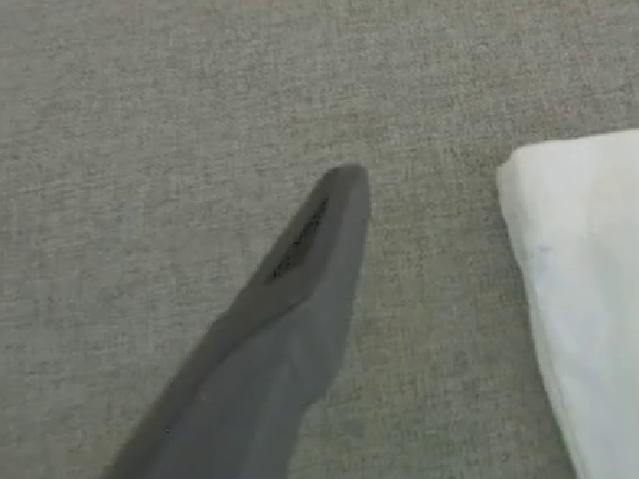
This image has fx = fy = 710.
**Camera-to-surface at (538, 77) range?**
The z-distance from the camera to the surface at (538, 77) is 0.152 meters.

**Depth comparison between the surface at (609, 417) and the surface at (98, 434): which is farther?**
As for the surface at (609, 417) and the surface at (98, 434), the farther away is the surface at (98, 434).

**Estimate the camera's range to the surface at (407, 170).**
From the lens, the surface at (407, 170) is about 0.155 meters away.

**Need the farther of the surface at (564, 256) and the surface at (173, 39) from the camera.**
In terms of distance to the camera, between the surface at (564, 256) and the surface at (173, 39) the larger belongs to the surface at (173, 39).

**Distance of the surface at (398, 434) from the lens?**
The photo places the surface at (398, 434) at a depth of 0.146 meters.

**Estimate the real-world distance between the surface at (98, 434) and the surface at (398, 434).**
The vector from the surface at (98, 434) to the surface at (398, 434) has a length of 0.061 meters.

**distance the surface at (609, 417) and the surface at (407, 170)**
Between the surface at (609, 417) and the surface at (407, 170), the distance is 0.065 meters.

